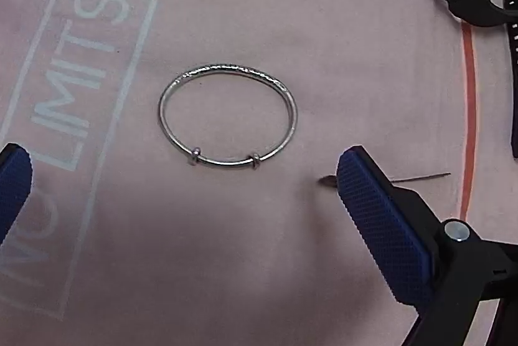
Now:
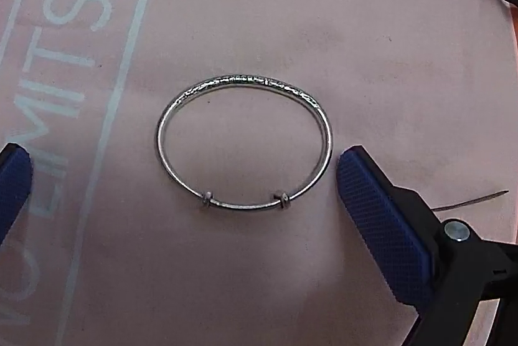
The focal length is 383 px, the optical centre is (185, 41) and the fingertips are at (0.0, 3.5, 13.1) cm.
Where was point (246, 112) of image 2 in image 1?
[231, 92]
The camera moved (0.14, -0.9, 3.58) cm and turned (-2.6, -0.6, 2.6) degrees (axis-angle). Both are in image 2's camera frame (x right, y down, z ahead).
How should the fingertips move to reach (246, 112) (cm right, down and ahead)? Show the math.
Match in image 1: (231, 92)
Lens distortion: small
Without the rotation = (231, 92) rotated by (2.6, 0.6, -2.6) degrees = (237, 72)
Parallax in y = 72 − 112 = -40 px
Pixels from centre = 72 − 41 = 31 px
Depth = (focal length × move down − pixels from centre × move ahead) / parallax = (383 × (-0.9) − 31 × 3.58) / (-40) = (-344.7 − 110.98) / (-40) = -455.68 / (-40) = 11.4 cm
Right of the camera = (x − centre x) × depth / focal length = (246 − 185) × 11.4 / 383 = 1.8 cm
Down from the camera = (y − centre y) × depth / focal length = (112 − 41) × 11.4 / 383 = 2.1 cm
Offset = (right, down, depth) − fingertips = (1.8, 2.1, 11.4) − (0.0, 3.5, 13.1) = (1.8, -1.4, -1.7) cm
Between the fingers? maybe
